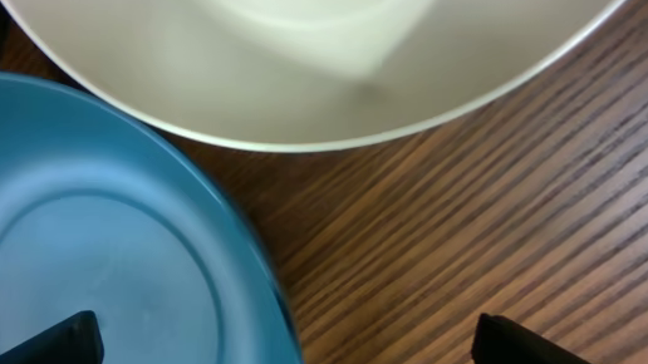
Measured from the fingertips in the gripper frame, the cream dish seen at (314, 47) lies 0.006 meters right, 0.054 meters up and 0.086 meters forward.
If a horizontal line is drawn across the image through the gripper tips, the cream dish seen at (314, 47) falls above it.
